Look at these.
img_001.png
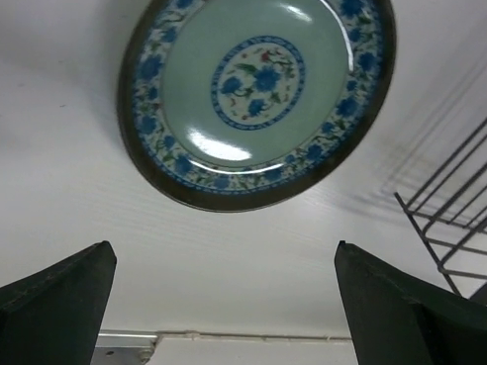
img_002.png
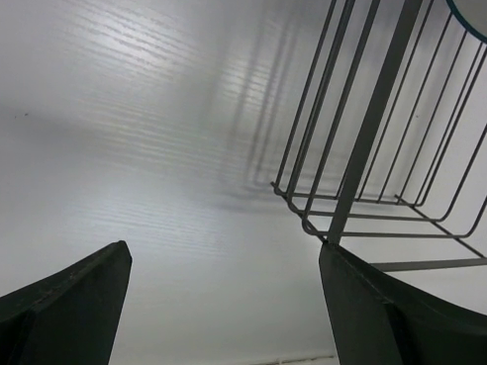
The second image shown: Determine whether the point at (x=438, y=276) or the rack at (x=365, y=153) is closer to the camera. the rack at (x=365, y=153)
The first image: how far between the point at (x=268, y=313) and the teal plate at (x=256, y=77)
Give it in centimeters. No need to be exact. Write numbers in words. twenty-five centimetres
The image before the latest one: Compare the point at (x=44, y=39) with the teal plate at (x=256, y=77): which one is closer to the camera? the point at (x=44, y=39)
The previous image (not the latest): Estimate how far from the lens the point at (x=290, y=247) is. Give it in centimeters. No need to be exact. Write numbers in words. thirty-two centimetres
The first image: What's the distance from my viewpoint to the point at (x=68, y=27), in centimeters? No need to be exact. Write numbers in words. sixteen centimetres
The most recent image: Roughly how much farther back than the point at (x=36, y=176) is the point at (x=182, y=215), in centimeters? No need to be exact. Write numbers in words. seven centimetres
